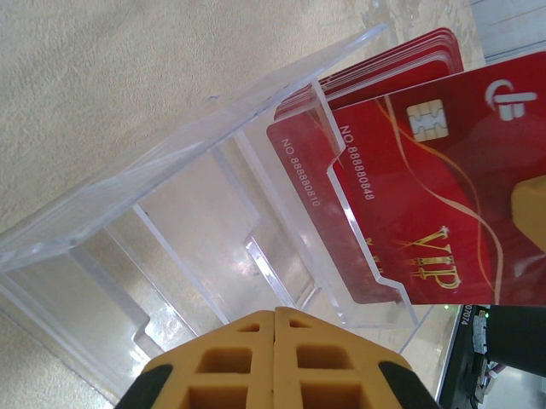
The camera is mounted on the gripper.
Question: depth check: the spot at (238, 231) beyond the spot at (416, 270)? (Y/N)
Answer: Y

Question: I'm trying to figure out if the spot at (78, 285) or the spot at (213, 53) is closer to the camera. Which? Answer in a sentence.
Answer: The spot at (78, 285) is closer to the camera.

Question: If you measured straight from the spot at (330, 250) to the spot at (416, 270) with a ruler, what would you get? Tell me briefly.
Answer: 0.031 metres or so.

Question: Please report the distance between the lens and the spot at (330, 250). Tell me briefly.
Answer: Maybe 0.127 metres.

Question: Estimate depth: the spot at (257, 24). Answer in a sentence.
Answer: The spot at (257, 24) sits about 0.147 metres away.

Question: distance between the spot at (213, 53) and the spot at (238, 231)? Tell me briefly.
Answer: ~0.072 metres

